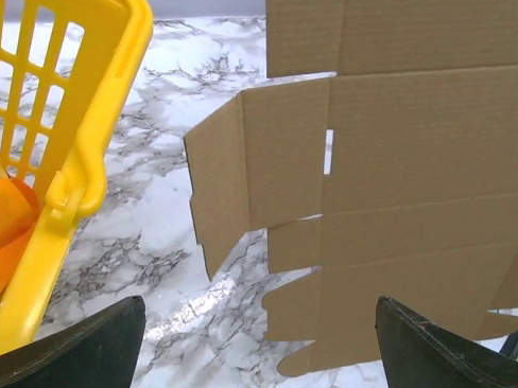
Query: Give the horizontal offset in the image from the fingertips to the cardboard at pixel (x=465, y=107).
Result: 11.6 cm to the right
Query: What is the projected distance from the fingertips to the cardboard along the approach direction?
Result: about 13.5 cm
